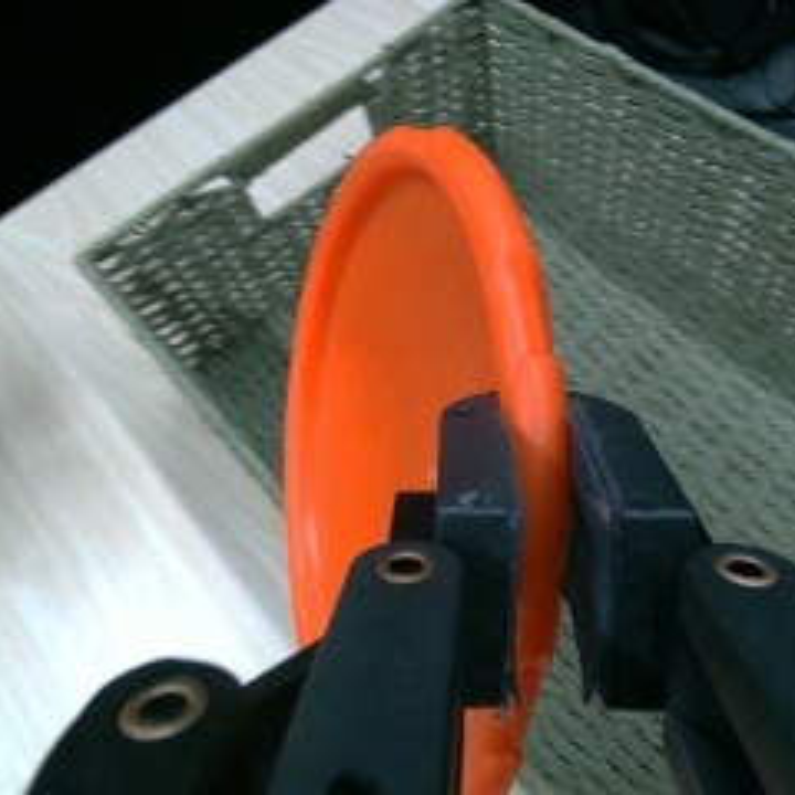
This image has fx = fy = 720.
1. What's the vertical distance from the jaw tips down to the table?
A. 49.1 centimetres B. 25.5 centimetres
B. 25.5 centimetres
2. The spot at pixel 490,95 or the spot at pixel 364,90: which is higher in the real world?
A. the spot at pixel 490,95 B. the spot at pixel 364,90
B. the spot at pixel 364,90
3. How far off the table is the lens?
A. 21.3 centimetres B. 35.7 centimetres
B. 35.7 centimetres
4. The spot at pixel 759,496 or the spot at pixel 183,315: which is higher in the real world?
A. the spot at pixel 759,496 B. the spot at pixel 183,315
B. the spot at pixel 183,315
